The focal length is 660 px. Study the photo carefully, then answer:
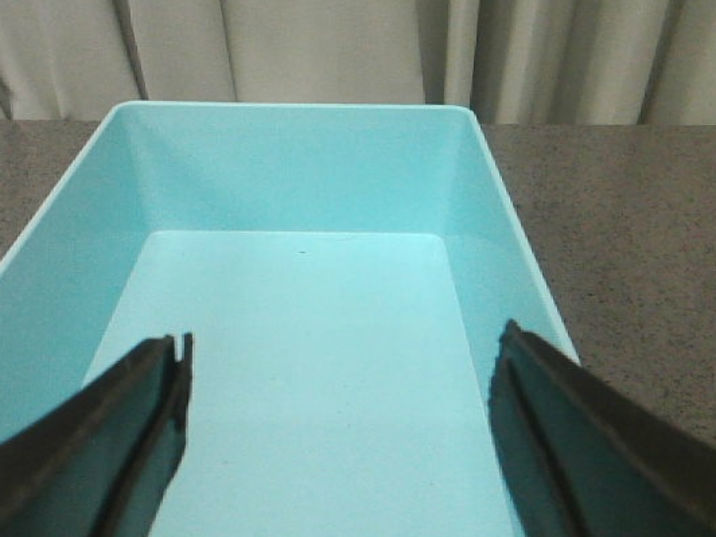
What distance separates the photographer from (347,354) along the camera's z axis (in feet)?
1.263

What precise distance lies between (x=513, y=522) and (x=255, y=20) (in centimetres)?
47.4

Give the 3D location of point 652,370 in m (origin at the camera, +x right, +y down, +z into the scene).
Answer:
(0.168, 0.058, 0.391)

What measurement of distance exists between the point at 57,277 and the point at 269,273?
0.475 feet

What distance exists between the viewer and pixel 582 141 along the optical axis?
63.4cm

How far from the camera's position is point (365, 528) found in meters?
0.302

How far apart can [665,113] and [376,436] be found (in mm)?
526

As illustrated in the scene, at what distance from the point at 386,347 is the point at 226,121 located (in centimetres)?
18.2

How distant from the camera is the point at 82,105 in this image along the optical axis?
61.2cm

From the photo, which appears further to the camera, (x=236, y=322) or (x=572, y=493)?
(x=236, y=322)

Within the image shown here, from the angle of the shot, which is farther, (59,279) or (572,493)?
(59,279)

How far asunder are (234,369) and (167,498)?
8.2 centimetres

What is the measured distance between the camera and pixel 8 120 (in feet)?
2.067

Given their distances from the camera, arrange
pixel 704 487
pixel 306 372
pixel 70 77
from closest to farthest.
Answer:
pixel 704 487
pixel 306 372
pixel 70 77

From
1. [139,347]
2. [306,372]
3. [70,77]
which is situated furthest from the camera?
[70,77]

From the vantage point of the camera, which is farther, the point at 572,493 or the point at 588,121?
the point at 588,121

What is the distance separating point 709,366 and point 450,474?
0.178 m

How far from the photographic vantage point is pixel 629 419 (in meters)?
0.084

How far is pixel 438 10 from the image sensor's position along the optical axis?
0.604 meters

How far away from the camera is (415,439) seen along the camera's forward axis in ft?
1.113

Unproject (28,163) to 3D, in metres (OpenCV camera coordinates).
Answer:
(-0.285, -0.091, 0.561)

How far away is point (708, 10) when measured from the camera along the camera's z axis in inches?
24.47

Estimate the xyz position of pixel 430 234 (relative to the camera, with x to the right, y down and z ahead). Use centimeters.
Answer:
(5.3, -2.5, 48.7)
